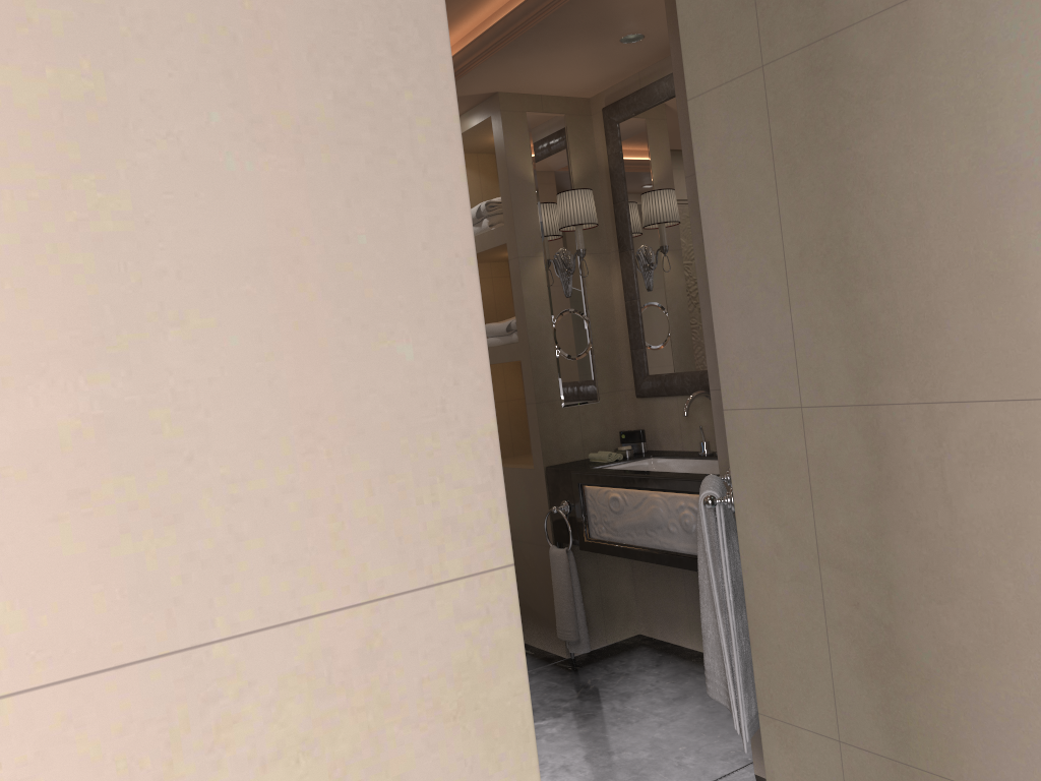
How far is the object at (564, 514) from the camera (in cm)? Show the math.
Opposite edges: (565, 500), (567, 551)
Physical span ≈ 21.3 cm
Span in pixels = √((567 − 565)² + (551 − 500)²) = 51 px
Focal length ≈ 900 px
Depth = focal length × physical span ÷ span in pixels = 900 × 21.3 ÷ 51 = 375.9 cm
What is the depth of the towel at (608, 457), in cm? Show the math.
Opposite edges: (588, 457), (623, 457)
Physical span ≈ 15.2 cm
Span in pixels = 623 − 588 = 35 px
Depth = focal length × physical span ÷ span in pixels = 900 × 15.2 ÷ 35 = 390.9 cm
